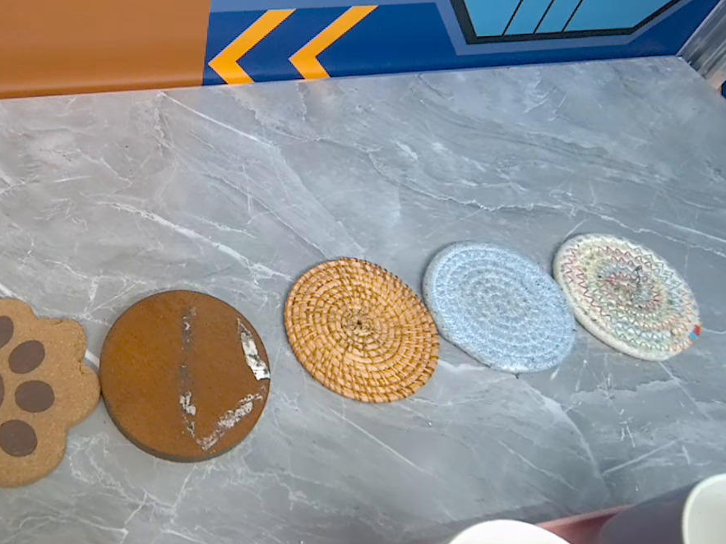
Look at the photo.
1. How much farther away does the cream crocheted round at pixel column 626, row 293 sit than the grey marble counter at pixel column 182, row 178? (Unit: centimeters)
The cream crocheted round at pixel column 626, row 293 is 6.8 cm farther back.
2. Depth of the point at column 363, row 467 from the viewer? (Unit: centimeters)
It's 35.5 cm away.
3. So is the point at column 619, row 362 further from the camera than 80 cm, would you say?
No.
4. Depth of the point at column 67, row 412 from the viewer? (Unit: centimeters)
Depth: 29.5 cm.
5. From where the camera is, is the point at column 94, row 287 the more distant one compared to the point at column 492, row 251?
No.
6. What's the range from the camera to the point at column 424, row 313? (Unit: centimeters)
Around 43.2 cm.
